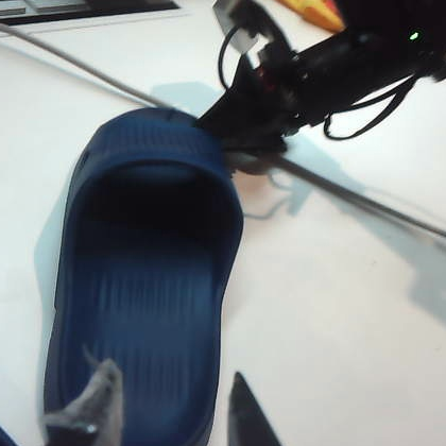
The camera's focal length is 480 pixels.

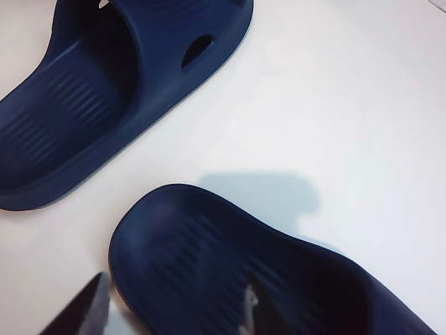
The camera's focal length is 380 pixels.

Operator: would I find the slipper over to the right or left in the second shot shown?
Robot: Left
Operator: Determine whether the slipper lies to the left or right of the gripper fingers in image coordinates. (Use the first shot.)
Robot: Left
